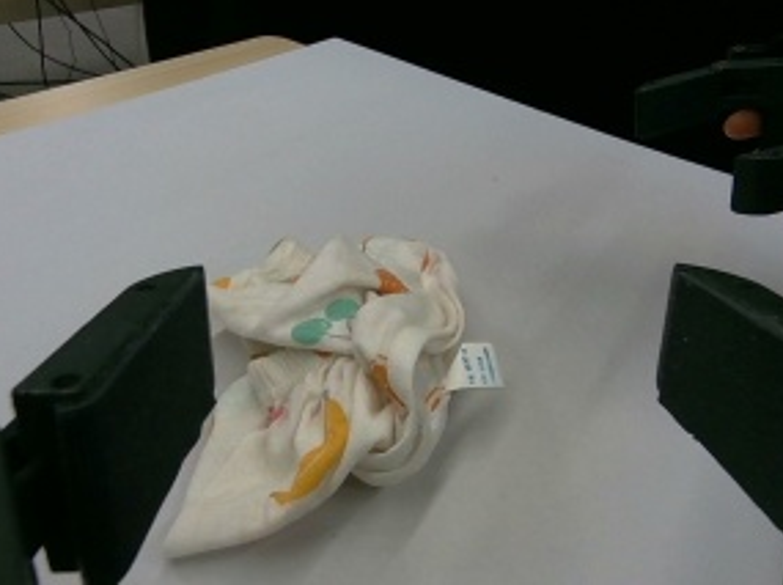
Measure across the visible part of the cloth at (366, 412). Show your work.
Real size ≈ 9.1 cm
Edges: (228, 387), (444, 426)
Size in the image = √((444 − 228)² + (426 − 387)²) = 219 px
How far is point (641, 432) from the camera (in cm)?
27.9
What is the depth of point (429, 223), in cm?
39.9
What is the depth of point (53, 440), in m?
0.064
